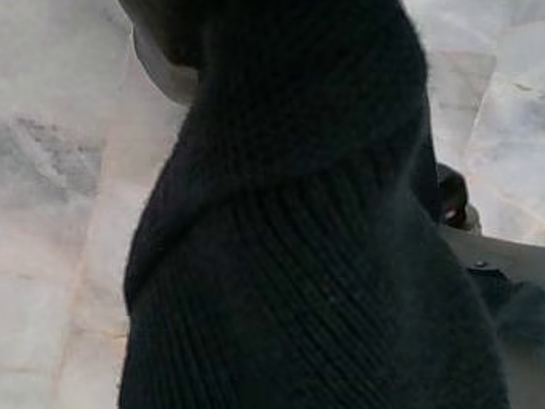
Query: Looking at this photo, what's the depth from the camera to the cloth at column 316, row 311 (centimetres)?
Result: 5.8 centimeters
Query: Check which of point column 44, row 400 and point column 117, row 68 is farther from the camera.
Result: Point column 44, row 400
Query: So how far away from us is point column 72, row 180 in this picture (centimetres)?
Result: 77.2 centimeters
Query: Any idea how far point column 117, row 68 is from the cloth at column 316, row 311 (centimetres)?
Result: 72.5 centimeters
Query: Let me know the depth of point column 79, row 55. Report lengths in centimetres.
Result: 72.1 centimeters
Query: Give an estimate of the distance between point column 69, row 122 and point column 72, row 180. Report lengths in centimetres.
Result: 7.4 centimeters
